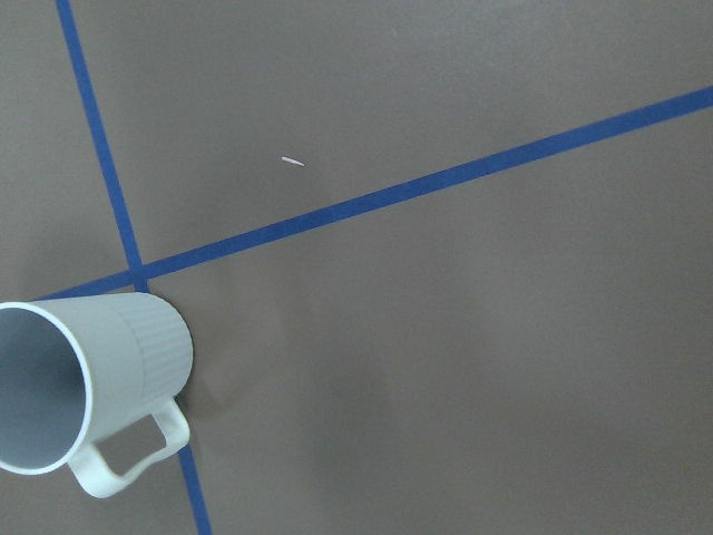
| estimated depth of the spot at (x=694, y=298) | 0.27 m. |
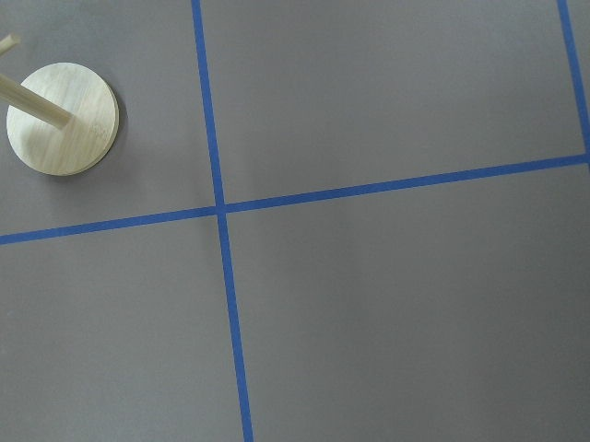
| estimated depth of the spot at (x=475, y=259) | 0.45 m. |
